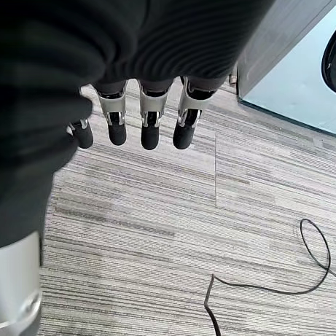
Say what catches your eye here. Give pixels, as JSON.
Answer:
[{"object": "floor", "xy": [203, 235]}]

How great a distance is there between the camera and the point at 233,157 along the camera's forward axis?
0.829 metres

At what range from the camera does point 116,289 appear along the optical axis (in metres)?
0.504

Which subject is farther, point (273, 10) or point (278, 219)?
point (273, 10)

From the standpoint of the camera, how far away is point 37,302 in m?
0.062

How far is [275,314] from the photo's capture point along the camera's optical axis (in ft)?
2.117

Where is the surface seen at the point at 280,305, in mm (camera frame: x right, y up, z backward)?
(304, -379, -663)

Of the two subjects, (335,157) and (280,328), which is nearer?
(280,328)

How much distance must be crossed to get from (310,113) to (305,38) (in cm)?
31.6

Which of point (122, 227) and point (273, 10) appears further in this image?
point (273, 10)

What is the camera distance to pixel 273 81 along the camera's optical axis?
0.883 meters

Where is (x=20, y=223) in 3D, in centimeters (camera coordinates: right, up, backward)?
(-3.4, -1.3, -4.9)

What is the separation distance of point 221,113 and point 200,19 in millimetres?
862

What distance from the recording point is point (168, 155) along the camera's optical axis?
0.723 metres

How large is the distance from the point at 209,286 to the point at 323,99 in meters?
0.773

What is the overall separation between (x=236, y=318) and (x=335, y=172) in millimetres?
728

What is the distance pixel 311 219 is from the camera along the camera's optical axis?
2.799 ft

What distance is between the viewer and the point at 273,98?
3.082ft
